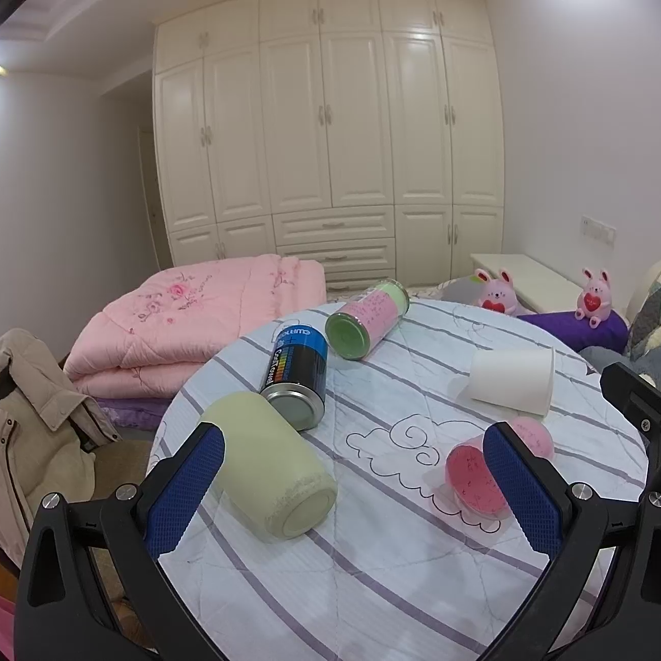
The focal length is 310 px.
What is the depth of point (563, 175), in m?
1.175
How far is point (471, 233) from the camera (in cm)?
199.2
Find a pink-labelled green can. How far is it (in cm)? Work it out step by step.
Pixel: (359, 324)
Endpoints: (350, 299), (385, 335)
Apparent size = sqrt((385 - 350)^2 + (335 - 299)^2) = 50 px
Real size: about 6.5 cm
Depth = focal length * real size / apparent size = 310 * 6.5 / 50 = 40.3 cm
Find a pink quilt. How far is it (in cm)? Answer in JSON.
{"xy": [142, 347], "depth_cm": 79.2}
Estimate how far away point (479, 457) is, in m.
0.192
